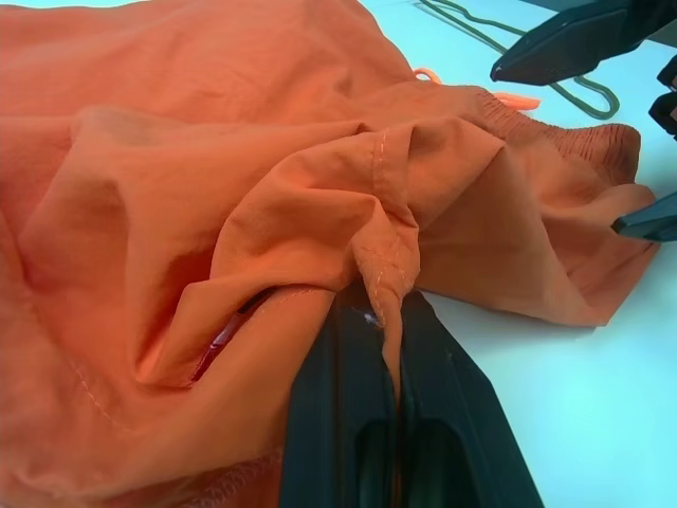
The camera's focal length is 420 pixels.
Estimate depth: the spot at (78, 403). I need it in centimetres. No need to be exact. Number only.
9
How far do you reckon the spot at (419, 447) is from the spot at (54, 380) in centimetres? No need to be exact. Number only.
8
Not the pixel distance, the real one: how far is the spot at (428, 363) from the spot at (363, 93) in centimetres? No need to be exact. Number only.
17
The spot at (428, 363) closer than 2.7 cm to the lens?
no
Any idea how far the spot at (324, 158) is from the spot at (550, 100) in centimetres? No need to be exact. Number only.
30
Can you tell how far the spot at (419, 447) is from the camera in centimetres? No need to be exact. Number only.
6
